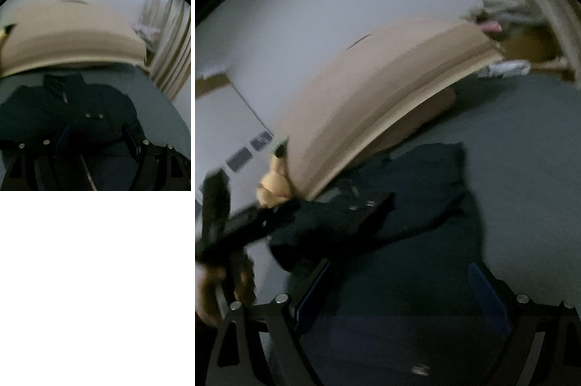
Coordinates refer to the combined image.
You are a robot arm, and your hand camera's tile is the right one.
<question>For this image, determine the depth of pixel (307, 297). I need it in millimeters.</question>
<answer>70mm.</answer>
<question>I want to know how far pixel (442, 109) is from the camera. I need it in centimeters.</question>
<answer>About 56.8cm.</answer>
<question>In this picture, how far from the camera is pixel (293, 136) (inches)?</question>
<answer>About 26.2in from the camera.</answer>
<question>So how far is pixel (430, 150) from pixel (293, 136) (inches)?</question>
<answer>approx 23.3in</answer>
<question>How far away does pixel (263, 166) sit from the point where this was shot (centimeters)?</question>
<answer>Estimated at 155.1cm.</answer>
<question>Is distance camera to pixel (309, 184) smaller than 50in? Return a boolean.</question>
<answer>true</answer>
